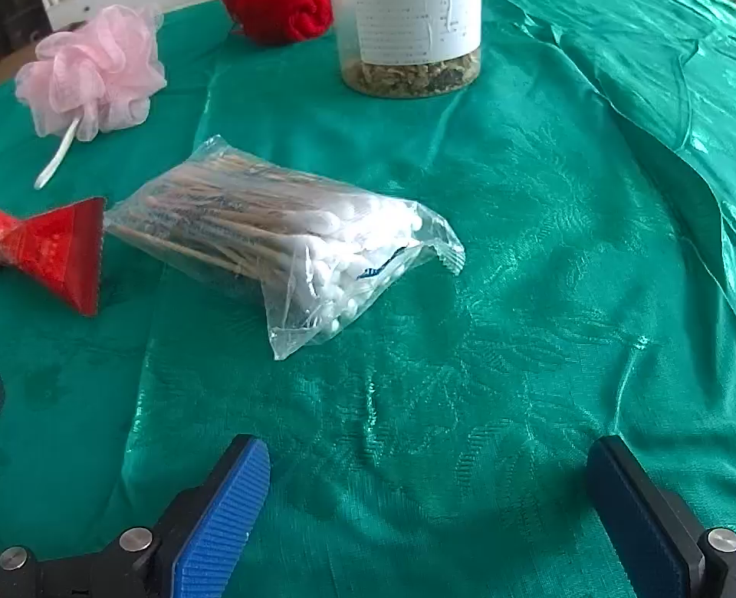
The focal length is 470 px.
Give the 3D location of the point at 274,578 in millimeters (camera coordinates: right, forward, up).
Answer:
(-25, 100, -68)

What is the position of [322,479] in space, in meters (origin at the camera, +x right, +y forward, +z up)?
(-0.012, 0.116, -0.046)

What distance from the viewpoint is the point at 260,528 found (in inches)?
4.28

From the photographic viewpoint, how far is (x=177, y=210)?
0.484 feet

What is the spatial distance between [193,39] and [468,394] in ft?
1.29

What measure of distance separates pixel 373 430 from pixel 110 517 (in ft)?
0.27

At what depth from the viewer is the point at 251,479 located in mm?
103

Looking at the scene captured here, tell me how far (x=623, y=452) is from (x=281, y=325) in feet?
0.30

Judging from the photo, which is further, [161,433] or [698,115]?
[698,115]

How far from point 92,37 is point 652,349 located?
1.025 ft

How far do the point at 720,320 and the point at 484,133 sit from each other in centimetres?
13.1

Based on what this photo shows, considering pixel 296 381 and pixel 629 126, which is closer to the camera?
pixel 296 381

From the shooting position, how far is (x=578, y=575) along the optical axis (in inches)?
3.56

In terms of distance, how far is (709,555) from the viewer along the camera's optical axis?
56 millimetres

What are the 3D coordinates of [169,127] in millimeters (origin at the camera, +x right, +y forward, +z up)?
(-118, 248, 100)

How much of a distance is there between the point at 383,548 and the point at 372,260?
0.240ft

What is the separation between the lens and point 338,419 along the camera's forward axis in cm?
12.6

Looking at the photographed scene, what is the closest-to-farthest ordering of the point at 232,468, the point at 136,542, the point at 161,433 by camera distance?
the point at 136,542 < the point at 232,468 < the point at 161,433

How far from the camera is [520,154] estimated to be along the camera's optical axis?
0.633 feet

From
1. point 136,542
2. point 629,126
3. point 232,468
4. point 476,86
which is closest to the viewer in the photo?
point 136,542

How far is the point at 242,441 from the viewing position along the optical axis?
4.28 inches

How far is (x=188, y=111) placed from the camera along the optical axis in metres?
0.26

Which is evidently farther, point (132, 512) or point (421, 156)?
point (421, 156)
